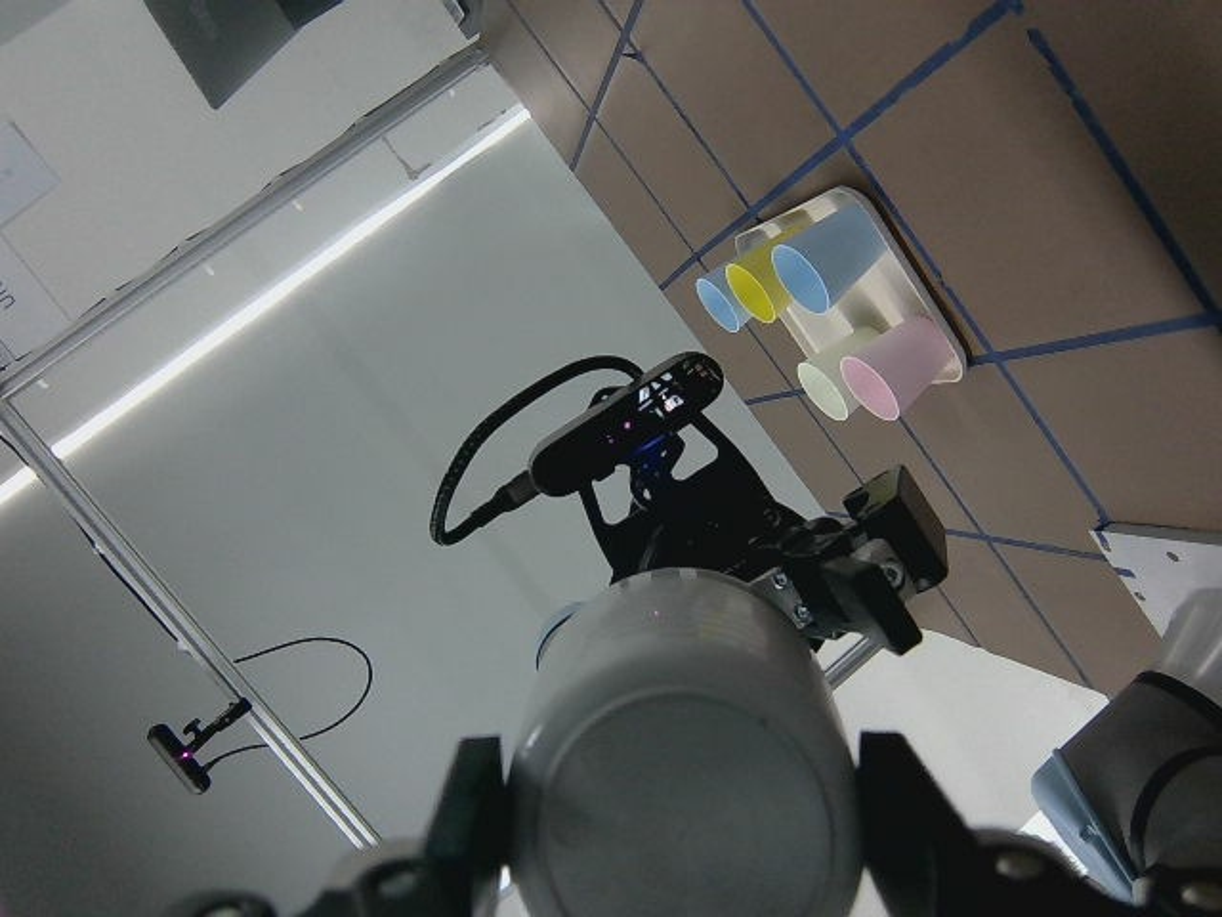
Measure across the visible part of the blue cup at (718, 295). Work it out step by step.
Real size ≈ 7.7 cm
Endpoints: (708, 275), (737, 331)
Apparent size = sqrt((737 - 708)^2 + (331 - 275)^2) = 63 px
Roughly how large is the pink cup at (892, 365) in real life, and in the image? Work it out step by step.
Real size ≈ 10.2 cm
Endpoints: (859, 400), (934, 324)
Apparent size = sqrt((934 - 859)^2 + (400 - 324)^2) = 107 px
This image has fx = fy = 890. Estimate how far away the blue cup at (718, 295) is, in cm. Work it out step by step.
Depth = focal length * real size / apparent size = 890 * 7.7 / 63 = 108.8 cm
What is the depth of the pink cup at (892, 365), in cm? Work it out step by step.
Depth = focal length * real size / apparent size = 890 * 10.2 / 107 = 84.8 cm
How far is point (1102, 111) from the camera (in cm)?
53.5
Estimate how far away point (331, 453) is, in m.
2.46
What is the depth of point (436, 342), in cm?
250.2
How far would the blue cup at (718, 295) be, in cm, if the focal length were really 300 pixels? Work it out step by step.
Depth = focal length * real size / apparent size = 300 * 7.7 / 63 = 36.7 cm
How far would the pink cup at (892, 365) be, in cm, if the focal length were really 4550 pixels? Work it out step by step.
Depth = focal length * real size / apparent size = 4550 * 10.2 / 107 = 433.7 cm
